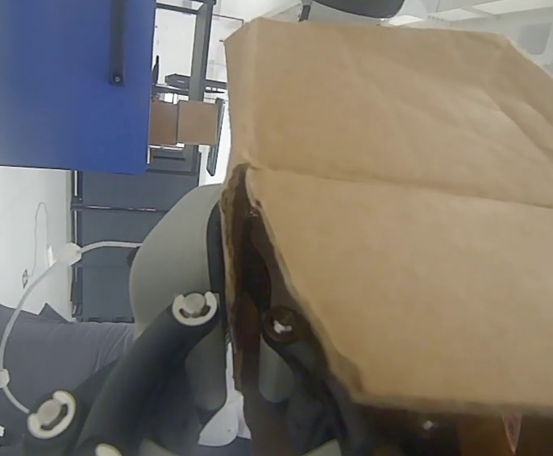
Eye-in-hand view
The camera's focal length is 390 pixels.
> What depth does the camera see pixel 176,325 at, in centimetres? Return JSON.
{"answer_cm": 8.5}
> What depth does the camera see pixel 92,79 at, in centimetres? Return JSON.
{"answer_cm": 52.3}
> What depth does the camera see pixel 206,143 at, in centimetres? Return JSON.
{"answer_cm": 78.3}
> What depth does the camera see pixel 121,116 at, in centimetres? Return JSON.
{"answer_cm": 56.3}
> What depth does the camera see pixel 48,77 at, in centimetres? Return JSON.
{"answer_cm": 49.3}
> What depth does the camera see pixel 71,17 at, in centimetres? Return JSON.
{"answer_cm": 48.5}
